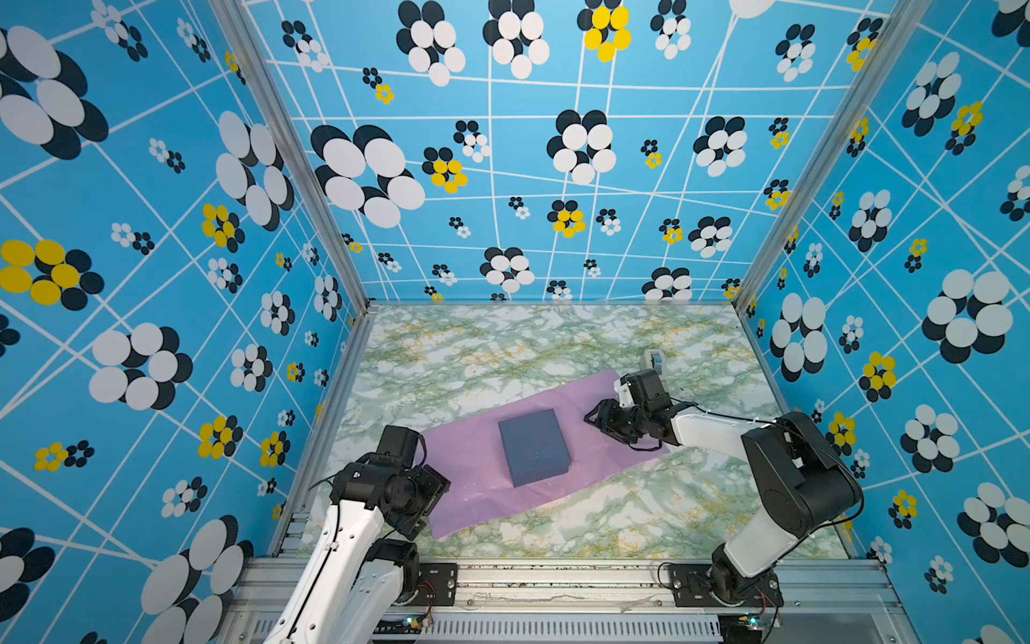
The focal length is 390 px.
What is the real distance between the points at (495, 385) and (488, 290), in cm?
33.5
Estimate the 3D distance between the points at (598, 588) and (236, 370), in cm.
80.9
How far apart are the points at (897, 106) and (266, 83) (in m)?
1.21
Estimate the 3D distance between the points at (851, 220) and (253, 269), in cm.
124.4
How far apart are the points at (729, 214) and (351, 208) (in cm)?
98.6
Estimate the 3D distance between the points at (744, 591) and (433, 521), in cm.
58.1
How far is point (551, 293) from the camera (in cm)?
125.5
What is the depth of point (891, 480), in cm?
75.4
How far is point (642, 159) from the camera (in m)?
0.93
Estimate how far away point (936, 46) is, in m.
0.67
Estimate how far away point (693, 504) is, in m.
0.85
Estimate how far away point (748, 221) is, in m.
1.04
